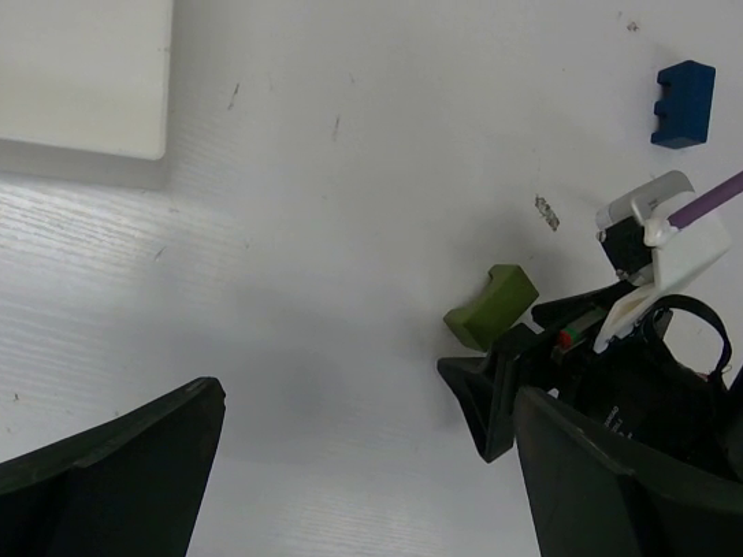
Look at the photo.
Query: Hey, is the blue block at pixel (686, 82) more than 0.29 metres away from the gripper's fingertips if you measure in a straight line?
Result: Yes.
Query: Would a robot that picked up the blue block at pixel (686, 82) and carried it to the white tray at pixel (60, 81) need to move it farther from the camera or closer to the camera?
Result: Closer.
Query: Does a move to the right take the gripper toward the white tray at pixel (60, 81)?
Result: No.
